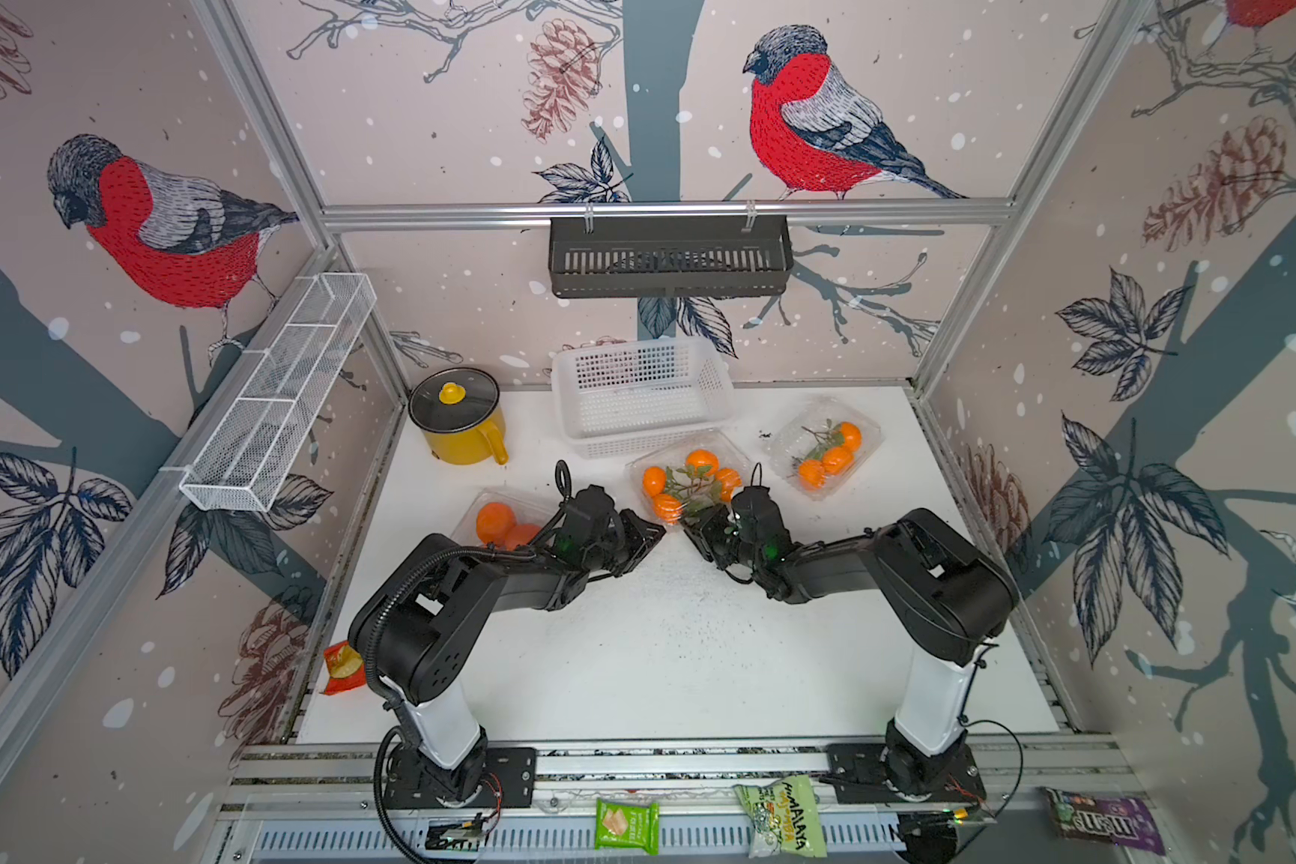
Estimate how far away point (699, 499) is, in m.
1.020
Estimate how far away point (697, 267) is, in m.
1.069
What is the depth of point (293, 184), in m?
0.883
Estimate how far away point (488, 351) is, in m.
1.212
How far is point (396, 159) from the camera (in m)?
0.901
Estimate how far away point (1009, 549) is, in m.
0.991
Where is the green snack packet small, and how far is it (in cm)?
(616, 824), 69.9 cm
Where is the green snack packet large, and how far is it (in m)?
(786, 817), 0.706 m
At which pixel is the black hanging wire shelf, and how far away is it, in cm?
(588, 260), 95.6 cm
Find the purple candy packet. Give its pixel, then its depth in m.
(1127, 821), 0.699 m
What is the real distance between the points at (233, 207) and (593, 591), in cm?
79.4
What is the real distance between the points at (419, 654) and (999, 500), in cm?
101.3
